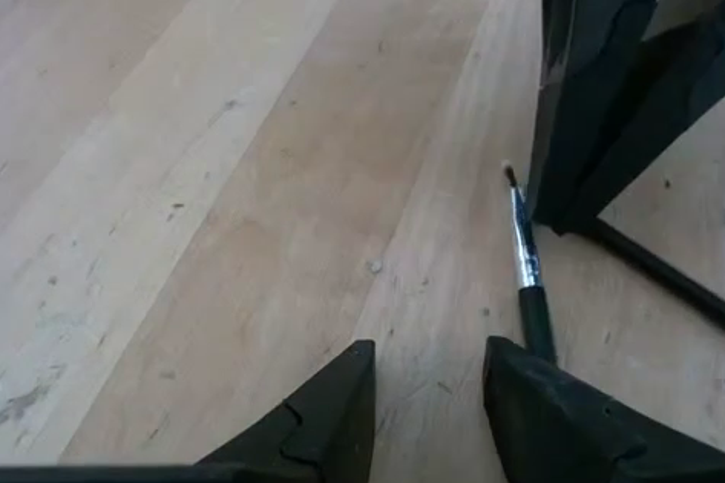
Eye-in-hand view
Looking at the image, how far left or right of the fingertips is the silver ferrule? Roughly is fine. Right by 1 inch
